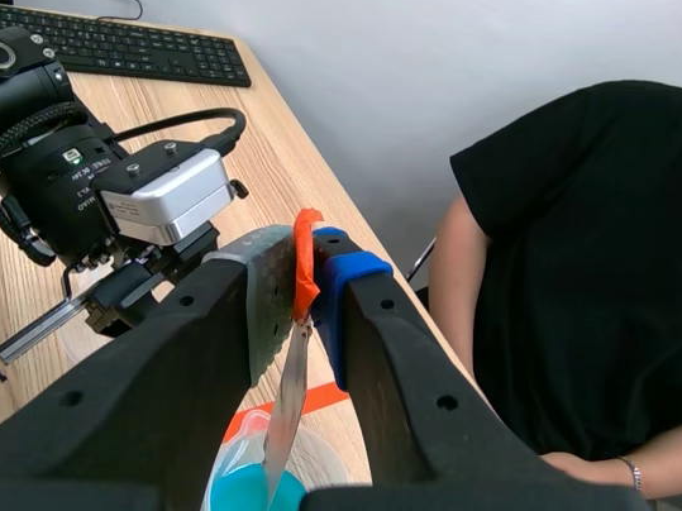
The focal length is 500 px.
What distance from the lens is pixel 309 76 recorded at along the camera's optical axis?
34.61 inches

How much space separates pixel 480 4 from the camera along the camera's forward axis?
75.0 centimetres

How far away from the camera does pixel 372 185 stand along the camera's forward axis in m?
1.006

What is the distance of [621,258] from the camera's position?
60.6 centimetres

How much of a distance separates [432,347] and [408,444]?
1.8cm

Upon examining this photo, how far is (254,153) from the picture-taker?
66.4 cm

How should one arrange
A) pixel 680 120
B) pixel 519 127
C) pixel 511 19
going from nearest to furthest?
pixel 680 120
pixel 519 127
pixel 511 19

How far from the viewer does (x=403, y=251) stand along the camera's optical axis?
1.104 meters

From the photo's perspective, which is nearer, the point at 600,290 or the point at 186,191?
the point at 186,191

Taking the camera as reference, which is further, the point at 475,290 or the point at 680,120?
the point at 475,290

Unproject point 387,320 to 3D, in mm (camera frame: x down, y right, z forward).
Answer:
(11, 8, 84)

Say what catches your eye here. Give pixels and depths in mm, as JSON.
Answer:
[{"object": "keyboard", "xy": [101, 48], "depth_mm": 666}]

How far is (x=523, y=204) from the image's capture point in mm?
688

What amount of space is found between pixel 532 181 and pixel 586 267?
136 mm

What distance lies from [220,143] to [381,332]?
0.175 meters

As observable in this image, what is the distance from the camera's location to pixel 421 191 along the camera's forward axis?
996 mm

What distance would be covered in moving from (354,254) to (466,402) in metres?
0.048

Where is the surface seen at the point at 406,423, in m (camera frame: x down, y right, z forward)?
(0.021, 0.008, 0.064)
